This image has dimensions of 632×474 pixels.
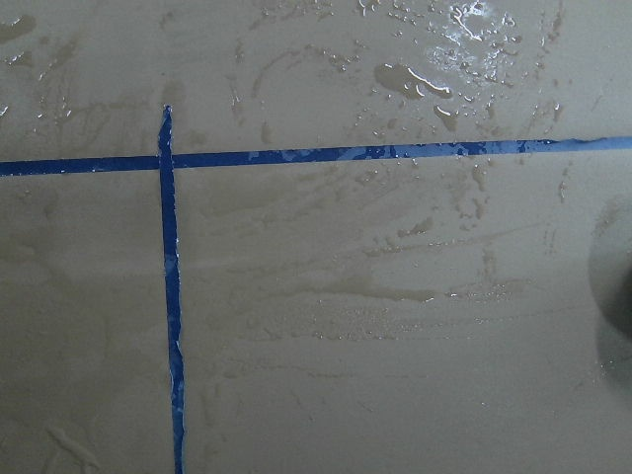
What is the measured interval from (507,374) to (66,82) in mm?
395

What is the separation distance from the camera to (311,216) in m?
0.34

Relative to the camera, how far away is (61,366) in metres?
0.33

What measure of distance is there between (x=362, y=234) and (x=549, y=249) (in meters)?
0.15

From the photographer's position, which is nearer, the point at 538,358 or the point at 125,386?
the point at 125,386

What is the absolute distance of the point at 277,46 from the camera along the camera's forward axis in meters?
0.35

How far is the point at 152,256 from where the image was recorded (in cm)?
33.4

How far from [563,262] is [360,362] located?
0.18 metres

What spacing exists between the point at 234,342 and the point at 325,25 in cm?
24.8

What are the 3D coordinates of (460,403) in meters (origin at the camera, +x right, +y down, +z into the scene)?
(0.110, 0.125, 0.350)

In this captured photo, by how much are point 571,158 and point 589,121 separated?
0.03 m

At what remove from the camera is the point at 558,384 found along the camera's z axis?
1.174ft

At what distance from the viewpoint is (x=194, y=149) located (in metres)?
0.34

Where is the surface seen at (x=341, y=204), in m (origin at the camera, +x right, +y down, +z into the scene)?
(0.019, -0.026, 0.347)

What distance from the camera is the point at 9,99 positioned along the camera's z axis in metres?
0.33

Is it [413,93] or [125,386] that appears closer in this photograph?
[125,386]

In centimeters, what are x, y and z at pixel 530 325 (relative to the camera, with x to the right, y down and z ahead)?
(16.7, 6.7, 35.8)

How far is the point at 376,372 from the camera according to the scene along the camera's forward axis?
346mm

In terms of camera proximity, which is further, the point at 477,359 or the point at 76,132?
the point at 477,359

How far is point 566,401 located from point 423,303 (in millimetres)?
138

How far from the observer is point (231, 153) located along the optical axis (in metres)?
0.34
